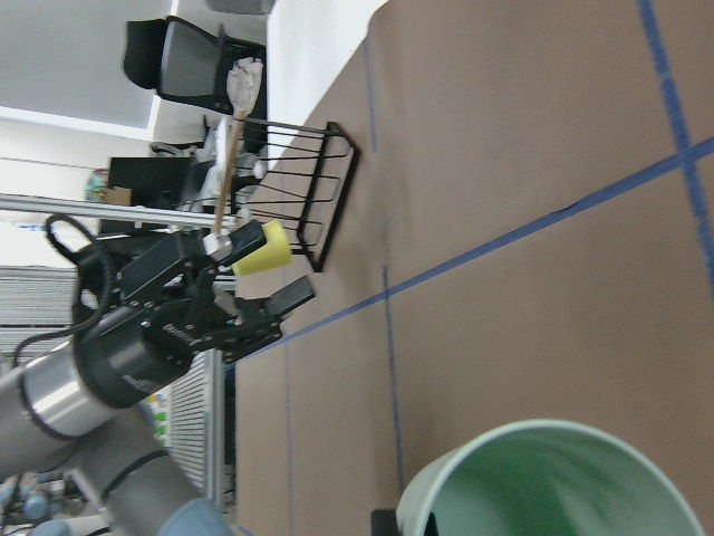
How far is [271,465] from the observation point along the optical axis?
1.08 meters

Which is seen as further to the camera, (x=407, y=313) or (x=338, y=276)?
(x=338, y=276)

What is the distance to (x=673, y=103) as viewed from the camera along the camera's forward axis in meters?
0.35

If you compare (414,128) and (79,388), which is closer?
(79,388)

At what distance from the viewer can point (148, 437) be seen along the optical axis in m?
0.50

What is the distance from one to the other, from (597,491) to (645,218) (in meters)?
0.24

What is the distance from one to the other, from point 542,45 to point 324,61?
854 mm

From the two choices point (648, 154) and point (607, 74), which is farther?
point (607, 74)

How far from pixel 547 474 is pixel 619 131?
28.3cm

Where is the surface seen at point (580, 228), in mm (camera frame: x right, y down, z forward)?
(178, -30, 412)

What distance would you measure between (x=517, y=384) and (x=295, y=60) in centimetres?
120.6

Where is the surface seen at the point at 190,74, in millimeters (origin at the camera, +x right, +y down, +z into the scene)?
(-1018, -1163, 3123)

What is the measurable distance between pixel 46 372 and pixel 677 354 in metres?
0.47

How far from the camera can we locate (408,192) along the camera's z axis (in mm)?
646

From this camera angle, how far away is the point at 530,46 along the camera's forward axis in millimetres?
471

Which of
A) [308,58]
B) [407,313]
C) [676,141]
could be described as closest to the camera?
[676,141]

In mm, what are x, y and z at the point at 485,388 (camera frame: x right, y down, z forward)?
(124, 118, 502)

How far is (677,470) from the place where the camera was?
33.4cm

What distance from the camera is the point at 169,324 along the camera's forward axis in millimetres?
423

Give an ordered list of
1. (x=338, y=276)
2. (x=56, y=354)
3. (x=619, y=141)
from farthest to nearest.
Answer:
(x=338, y=276) > (x=56, y=354) > (x=619, y=141)

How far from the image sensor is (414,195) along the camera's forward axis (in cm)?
63.5

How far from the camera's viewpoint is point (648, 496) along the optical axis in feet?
0.57

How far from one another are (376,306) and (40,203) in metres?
0.96
